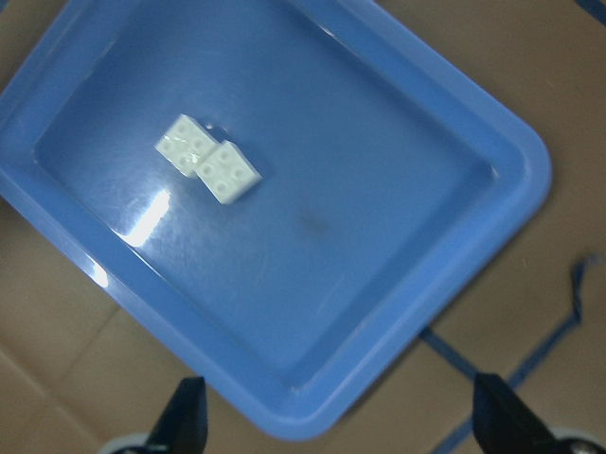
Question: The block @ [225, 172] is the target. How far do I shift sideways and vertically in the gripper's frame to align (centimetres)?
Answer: 6.8 centimetres to the left, 7.9 centimetres up.

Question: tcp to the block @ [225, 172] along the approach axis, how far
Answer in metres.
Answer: Roughly 0.159 metres.

